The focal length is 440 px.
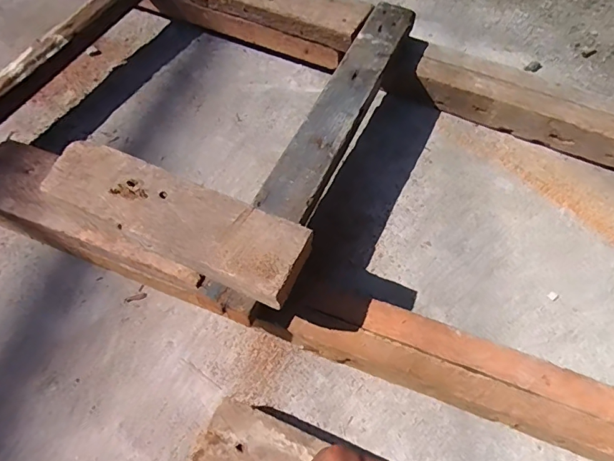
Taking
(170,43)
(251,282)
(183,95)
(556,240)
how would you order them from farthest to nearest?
(170,43)
(183,95)
(556,240)
(251,282)

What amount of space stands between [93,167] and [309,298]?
272 mm

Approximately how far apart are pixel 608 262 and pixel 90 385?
672 mm

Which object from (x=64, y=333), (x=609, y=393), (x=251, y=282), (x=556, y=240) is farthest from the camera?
(x=556, y=240)

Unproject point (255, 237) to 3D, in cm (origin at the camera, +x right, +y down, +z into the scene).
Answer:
(-5.1, 0.7, 43.3)

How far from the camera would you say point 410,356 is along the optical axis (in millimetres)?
465

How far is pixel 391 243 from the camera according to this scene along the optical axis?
0.59m

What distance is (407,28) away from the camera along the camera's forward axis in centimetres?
71.6

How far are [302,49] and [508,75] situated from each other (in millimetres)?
345

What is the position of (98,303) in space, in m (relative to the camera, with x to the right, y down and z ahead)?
(-0.251, 0.088, 0.527)

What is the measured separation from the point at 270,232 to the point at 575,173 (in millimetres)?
526

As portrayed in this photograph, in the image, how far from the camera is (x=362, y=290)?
53.1cm

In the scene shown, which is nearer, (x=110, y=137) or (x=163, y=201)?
(x=163, y=201)

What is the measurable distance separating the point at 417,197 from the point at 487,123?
0.20 m

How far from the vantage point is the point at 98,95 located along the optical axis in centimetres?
71.7

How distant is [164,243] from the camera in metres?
0.43

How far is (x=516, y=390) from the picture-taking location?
451 mm

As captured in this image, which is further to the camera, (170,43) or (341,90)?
(170,43)

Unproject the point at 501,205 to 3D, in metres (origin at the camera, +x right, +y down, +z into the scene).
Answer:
(0.286, -0.037, 0.643)

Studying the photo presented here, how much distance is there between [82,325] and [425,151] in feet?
1.78

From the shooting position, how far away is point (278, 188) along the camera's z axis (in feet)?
1.71

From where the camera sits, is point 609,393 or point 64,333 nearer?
point 609,393

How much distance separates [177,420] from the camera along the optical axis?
0.46 m
